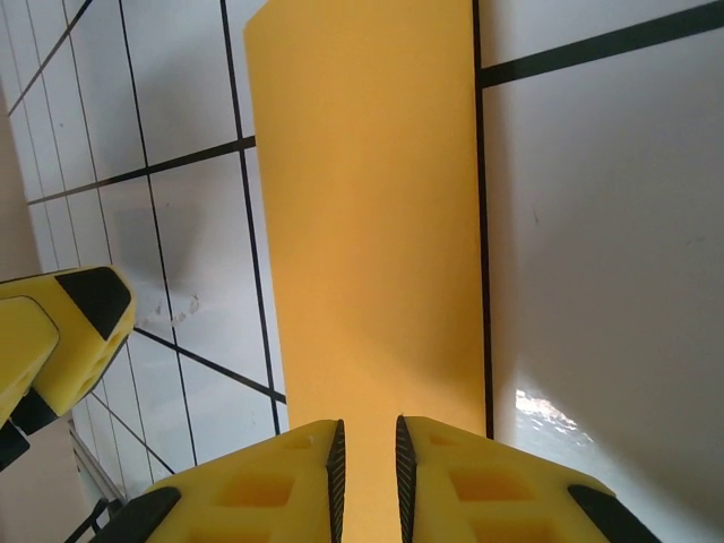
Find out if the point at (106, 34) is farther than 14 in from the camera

No.

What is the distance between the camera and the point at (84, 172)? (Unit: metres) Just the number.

0.328

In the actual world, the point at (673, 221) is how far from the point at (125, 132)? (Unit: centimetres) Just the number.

26.8

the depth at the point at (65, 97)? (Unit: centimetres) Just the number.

32.7

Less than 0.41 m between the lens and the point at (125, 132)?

Yes.

